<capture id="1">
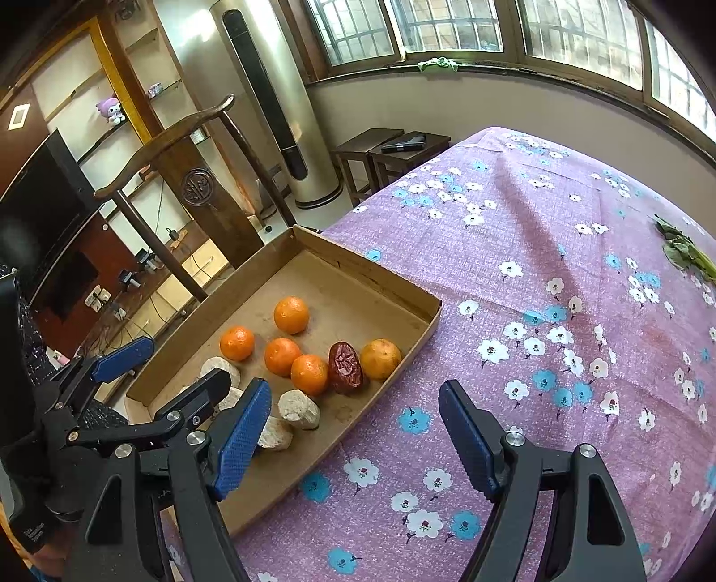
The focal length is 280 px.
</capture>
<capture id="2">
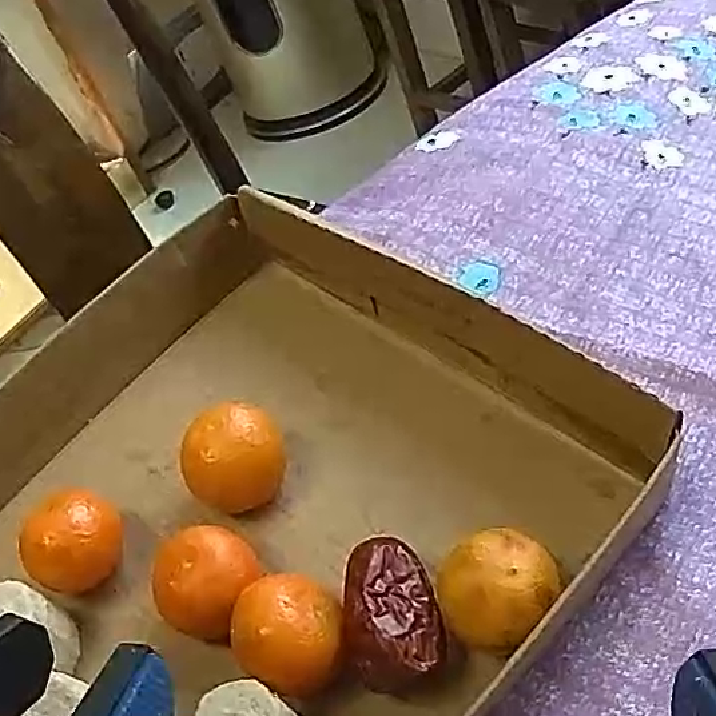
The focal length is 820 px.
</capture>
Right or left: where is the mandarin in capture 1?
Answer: Left.
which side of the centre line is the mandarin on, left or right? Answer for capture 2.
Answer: Left.
